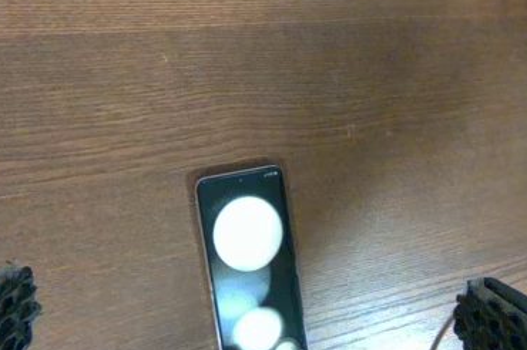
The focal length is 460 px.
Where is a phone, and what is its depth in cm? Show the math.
Position in the image: (245, 219)
Opposite edges: (212, 285), (296, 272)
Span in the image = √((296 - 212)² + (285 - 272)²) = 85 px
Physical span ≈ 6.8 cm
Depth = focal length · physical span / span in the image = 460 · 6.8 / 85 = 36.8 cm
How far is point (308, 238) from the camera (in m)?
0.379
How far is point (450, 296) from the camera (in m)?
0.430
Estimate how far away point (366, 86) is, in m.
0.413
